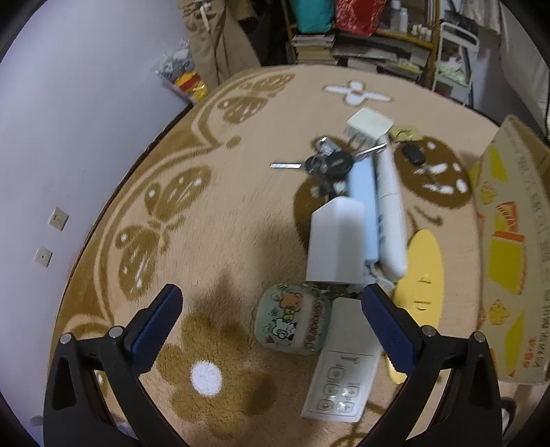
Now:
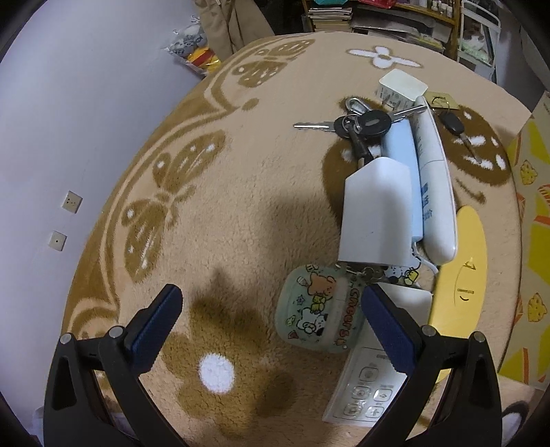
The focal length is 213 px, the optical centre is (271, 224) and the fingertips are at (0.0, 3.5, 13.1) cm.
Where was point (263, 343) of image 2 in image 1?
[246, 349]
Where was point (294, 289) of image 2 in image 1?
[268, 304]
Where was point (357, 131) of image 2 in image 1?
[323, 171]
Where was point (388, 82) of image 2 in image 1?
[355, 121]
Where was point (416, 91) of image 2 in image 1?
[381, 129]
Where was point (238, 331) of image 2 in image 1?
[224, 341]
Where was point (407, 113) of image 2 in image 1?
[368, 153]
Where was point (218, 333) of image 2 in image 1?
[207, 343]
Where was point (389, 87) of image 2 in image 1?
[356, 127]
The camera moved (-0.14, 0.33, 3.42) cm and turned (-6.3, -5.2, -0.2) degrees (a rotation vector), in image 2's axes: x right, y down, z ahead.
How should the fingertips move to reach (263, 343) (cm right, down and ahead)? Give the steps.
Match in image 1: (246, 349)
Lens distortion: too large to triangulate
Depth by eye ≈ 13.8 cm
Right of the camera ≈ -0.6 cm
Down from the camera ≈ 8.6 cm
From the fingertips = (right, down, depth) - fingertips = (-0.6, 8.6, 13.8) - (0.0, 3.5, 13.1) = (-0.6, 5.1, 0.7) cm
Between the fingers? no
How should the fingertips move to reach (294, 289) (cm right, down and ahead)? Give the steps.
Match in image 1: (268, 304)
Lens distortion: too large to triangulate
Depth by eye ≈ 12.1 cm
Right of the camera = (x - centre x) · depth / focal length = (294 - 271) · 12.1 / 213 = 1.3 cm
Down from the camera = (y - centre y) · depth / focal length = (289 - 224) · 12.1 / 213 = 3.7 cm
From the fingertips = (right, down, depth) - fingertips = (1.3, 3.7, 12.1) - (0.0, 3.5, 13.1) = (1.3, 0.2, -1.0) cm
Between the fingers? yes
